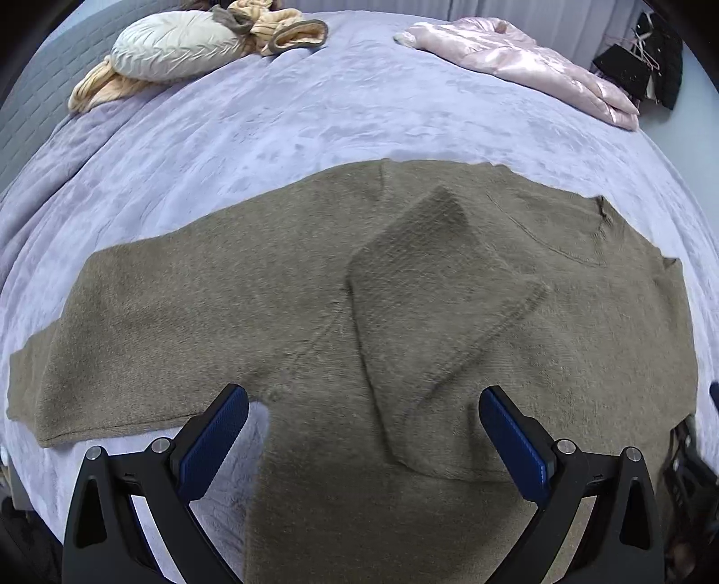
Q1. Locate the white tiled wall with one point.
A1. I can't answer that: there isn't a white tiled wall in the photo.

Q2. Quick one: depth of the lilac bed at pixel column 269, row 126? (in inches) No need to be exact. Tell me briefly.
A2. It's about 9 inches away.

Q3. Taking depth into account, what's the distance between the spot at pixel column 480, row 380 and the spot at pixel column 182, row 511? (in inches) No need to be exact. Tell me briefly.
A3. 5 inches

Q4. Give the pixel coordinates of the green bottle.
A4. I can't find the green bottle in this picture.

